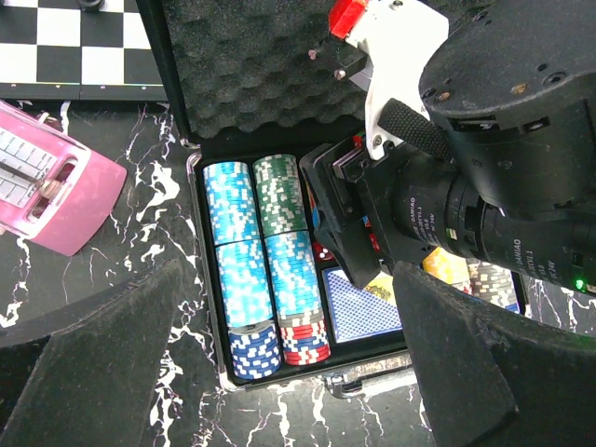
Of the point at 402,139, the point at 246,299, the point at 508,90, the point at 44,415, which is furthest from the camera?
the point at 246,299

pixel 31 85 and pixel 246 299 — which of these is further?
pixel 31 85

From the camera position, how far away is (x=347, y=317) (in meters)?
0.321

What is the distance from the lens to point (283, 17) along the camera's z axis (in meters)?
0.188

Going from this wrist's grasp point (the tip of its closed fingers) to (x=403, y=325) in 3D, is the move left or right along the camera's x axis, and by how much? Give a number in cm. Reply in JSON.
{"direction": "right", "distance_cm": 4.4}

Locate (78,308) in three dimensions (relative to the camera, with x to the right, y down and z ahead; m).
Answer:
(-0.054, 0.021, 0.091)

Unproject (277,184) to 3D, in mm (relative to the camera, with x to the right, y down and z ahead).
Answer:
(-11, -35, 312)

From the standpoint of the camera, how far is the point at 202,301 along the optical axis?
33.5 cm

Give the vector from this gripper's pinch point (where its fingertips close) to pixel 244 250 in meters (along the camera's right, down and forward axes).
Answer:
(-0.036, 0.001, 0.151)

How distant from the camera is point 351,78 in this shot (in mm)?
188

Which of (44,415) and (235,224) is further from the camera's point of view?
(235,224)

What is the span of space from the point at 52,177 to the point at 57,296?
0.116 meters

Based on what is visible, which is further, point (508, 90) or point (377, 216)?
point (377, 216)

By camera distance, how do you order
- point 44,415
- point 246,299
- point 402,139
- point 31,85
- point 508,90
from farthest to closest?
point 31,85, point 246,299, point 402,139, point 508,90, point 44,415

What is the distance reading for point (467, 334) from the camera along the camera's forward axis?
0.089 m

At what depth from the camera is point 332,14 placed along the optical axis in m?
0.175

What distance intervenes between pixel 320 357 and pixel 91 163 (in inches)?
9.32

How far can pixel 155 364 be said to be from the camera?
0.405 feet

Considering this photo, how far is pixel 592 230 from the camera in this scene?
5.01 inches

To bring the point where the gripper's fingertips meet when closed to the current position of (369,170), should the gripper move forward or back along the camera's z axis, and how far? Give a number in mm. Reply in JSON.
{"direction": "forward", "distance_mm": 46}

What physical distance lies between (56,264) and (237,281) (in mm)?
166

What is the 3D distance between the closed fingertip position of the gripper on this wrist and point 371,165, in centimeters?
8.4

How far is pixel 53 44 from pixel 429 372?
1.278 feet

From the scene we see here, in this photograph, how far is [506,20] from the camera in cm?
10.4

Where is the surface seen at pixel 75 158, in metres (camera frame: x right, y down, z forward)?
(-0.160, -0.050, 0.269)

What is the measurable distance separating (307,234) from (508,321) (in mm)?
241

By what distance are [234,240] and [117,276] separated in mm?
117
